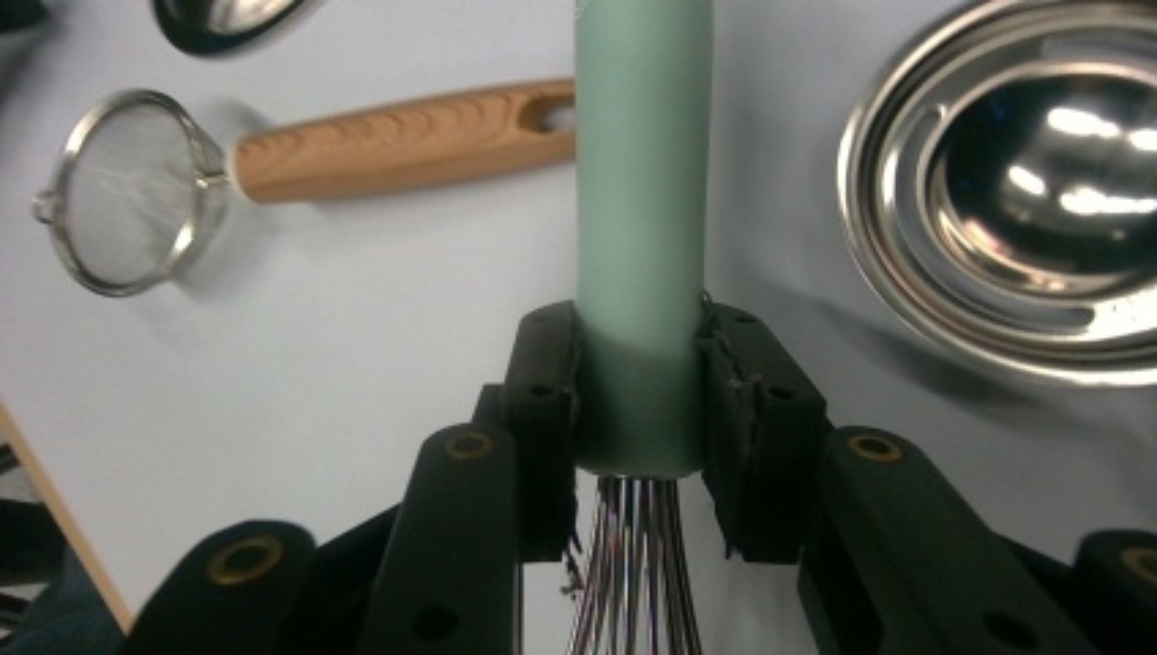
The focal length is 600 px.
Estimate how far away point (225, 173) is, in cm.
19.3
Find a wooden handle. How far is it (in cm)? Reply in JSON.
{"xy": [399, 143], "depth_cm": 15.6}
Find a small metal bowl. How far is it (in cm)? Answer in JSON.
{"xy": [1008, 206], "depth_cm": 10.4}
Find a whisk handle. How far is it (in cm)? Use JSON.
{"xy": [642, 206], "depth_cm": 8.8}
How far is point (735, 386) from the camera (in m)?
0.080
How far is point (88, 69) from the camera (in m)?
0.281
